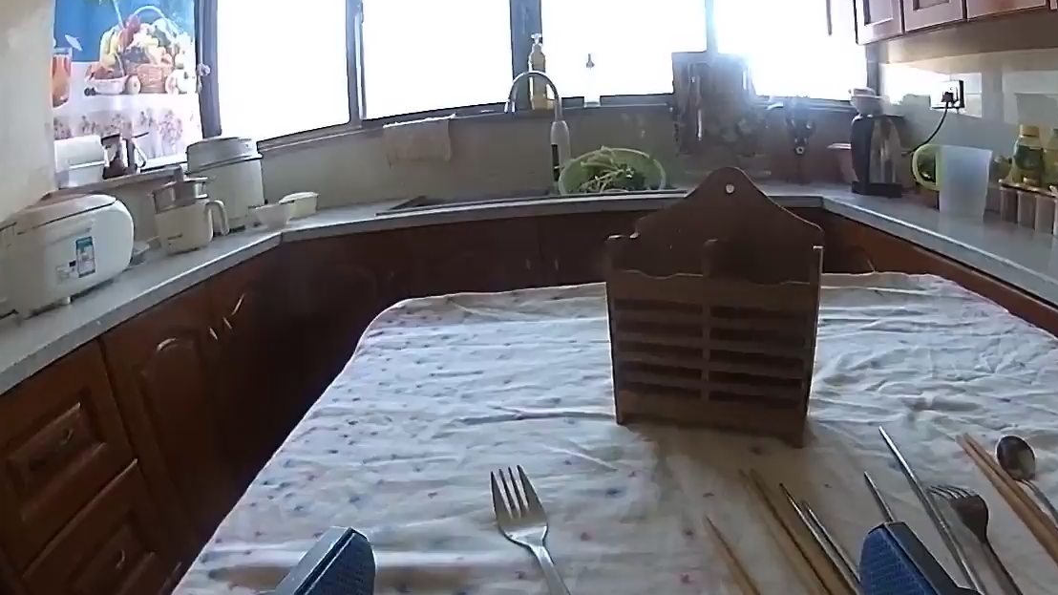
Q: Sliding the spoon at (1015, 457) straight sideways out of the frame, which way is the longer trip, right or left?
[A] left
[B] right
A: A
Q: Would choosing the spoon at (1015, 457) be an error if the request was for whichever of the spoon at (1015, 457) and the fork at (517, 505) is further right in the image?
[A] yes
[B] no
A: B
